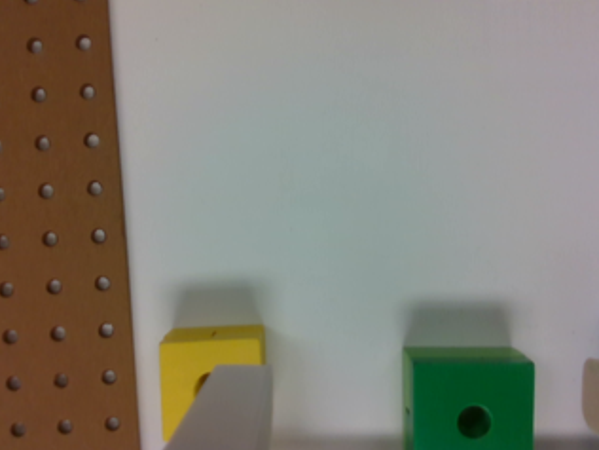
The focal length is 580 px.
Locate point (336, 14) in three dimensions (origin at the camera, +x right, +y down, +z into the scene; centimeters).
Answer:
(1.9, -11.1, 30.7)

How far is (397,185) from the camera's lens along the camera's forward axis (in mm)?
311

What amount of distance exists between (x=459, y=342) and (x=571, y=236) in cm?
8.2

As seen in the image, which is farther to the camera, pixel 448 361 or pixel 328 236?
pixel 328 236

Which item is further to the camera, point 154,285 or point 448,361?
point 154,285

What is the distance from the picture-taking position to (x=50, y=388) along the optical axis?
312 millimetres

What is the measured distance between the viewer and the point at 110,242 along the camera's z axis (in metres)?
0.31

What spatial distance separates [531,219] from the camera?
1.024 feet

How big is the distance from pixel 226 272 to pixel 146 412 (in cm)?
8.7

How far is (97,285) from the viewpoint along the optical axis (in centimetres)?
31.0

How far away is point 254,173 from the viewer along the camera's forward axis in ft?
1.02

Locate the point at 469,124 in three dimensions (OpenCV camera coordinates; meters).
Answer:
(0.090, -0.053, 0.310)

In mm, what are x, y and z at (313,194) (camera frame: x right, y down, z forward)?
(8, -16, 311)

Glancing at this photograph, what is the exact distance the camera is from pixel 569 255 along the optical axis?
0.31 metres

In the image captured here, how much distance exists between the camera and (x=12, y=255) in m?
0.31

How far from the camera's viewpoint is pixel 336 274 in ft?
1.03

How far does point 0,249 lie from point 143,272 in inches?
2.93

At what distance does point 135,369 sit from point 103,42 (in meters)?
0.17

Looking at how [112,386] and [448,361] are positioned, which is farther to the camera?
[112,386]

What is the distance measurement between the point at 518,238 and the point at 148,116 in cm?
20.7

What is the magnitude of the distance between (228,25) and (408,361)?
0.651 feet
